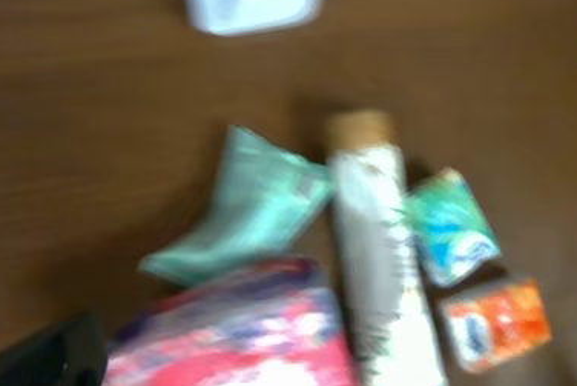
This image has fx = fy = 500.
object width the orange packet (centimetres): 5.5
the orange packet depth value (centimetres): 37.6
